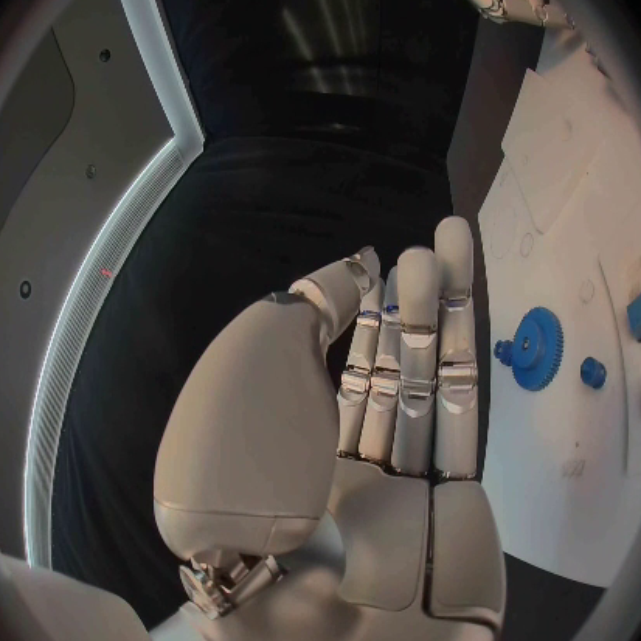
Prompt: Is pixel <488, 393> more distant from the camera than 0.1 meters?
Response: Yes.

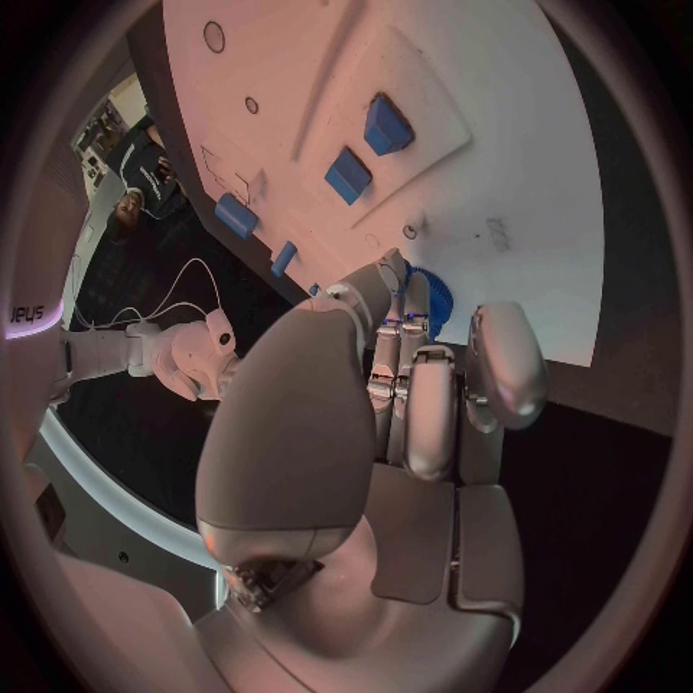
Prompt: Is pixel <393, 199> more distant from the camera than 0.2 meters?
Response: No.

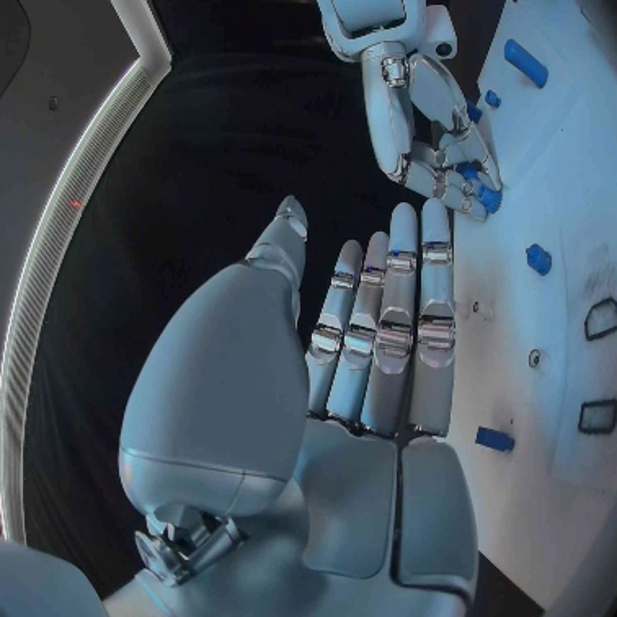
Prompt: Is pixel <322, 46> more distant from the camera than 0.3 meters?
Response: Yes.

